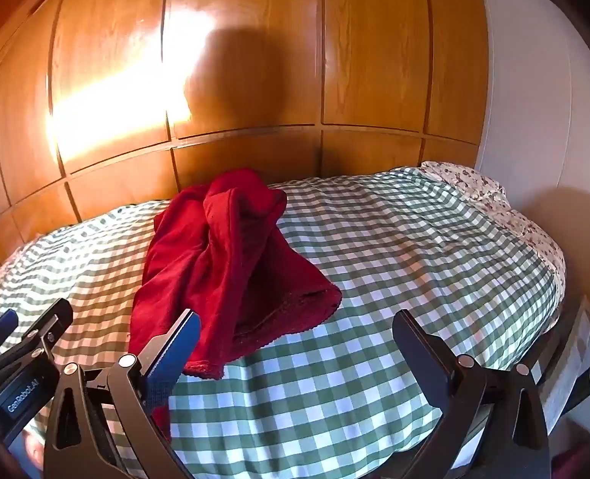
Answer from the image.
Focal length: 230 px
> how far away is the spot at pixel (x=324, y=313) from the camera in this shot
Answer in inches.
9.1 inches
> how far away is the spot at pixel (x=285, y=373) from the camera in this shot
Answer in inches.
7.8 inches
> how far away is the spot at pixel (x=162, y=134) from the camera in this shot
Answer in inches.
19.3 inches
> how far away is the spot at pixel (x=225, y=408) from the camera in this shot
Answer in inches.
6.5 inches
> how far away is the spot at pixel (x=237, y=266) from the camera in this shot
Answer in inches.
8.6 inches
